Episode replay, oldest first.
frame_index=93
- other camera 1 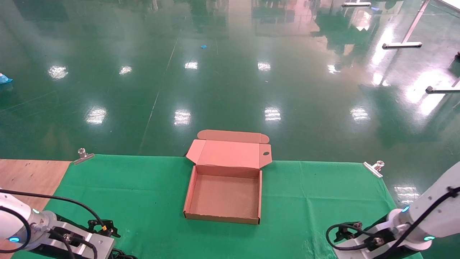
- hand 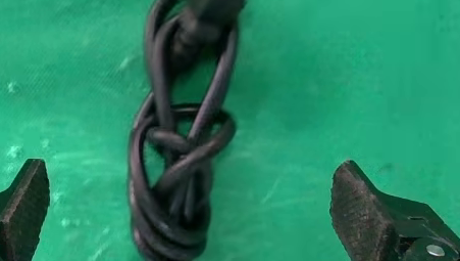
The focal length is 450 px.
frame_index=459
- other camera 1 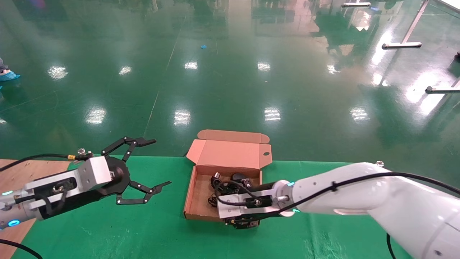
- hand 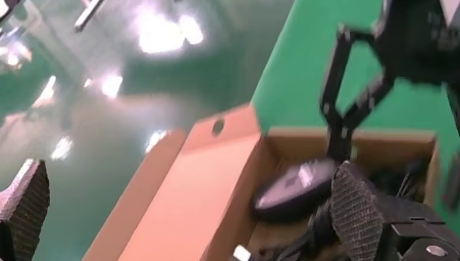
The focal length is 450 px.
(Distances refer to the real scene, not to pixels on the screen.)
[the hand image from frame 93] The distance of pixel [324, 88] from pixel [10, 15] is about 15.2 centimeters.
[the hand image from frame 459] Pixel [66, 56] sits 310.8 centimeters from the camera.
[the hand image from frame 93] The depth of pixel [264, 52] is 21.1 centimeters.
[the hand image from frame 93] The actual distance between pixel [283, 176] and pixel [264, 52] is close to 6.1 centimeters.
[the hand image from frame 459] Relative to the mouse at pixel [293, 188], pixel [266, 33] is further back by 173.9 centimeters.
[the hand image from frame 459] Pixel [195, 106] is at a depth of 205.3 centimeters.
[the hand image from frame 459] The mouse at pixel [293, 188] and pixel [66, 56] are 296.6 centimeters apart.
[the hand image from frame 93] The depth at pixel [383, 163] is 22.7 centimeters.
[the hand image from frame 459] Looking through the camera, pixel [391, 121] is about 54.5 centimeters away.
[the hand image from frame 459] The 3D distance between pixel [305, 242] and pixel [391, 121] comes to 18.9 centimeters.
